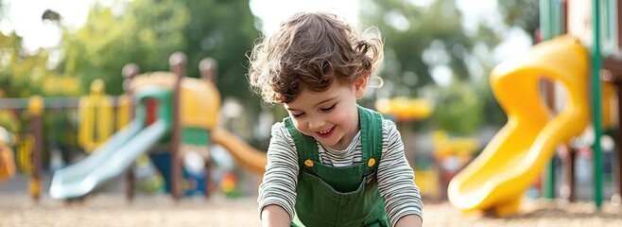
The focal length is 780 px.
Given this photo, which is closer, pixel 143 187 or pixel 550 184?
pixel 550 184

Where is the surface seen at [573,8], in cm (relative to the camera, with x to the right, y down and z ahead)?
(328, -132, 982)

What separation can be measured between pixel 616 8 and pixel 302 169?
21.5 feet

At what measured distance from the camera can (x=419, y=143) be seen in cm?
3794

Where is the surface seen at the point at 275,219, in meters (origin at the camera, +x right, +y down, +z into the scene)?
(-0.11, 0.33, 2.43)

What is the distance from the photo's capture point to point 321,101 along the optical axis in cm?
239

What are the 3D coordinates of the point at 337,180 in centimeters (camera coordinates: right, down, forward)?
(9, 23, 266)

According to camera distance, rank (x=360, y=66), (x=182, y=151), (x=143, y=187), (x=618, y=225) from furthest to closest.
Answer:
(x=143, y=187) → (x=182, y=151) → (x=618, y=225) → (x=360, y=66)

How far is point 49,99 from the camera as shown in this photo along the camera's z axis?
22.8 m

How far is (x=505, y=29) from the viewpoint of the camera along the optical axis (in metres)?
33.4

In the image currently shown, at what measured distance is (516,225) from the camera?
22.0 feet

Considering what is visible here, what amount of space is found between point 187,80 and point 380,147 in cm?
1040

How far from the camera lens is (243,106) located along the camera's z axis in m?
26.9

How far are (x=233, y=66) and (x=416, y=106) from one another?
29.2 ft

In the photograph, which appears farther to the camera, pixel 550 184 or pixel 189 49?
pixel 189 49

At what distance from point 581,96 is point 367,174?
18.9 feet

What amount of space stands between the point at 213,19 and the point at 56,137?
6.08 m

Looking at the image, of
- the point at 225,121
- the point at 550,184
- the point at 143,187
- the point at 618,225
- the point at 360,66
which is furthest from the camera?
the point at 225,121

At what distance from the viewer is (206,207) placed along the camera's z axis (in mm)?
10562

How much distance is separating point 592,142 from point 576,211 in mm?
731

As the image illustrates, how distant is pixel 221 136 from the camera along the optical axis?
13.3 metres

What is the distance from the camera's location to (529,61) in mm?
7980

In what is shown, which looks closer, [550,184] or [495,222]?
[495,222]
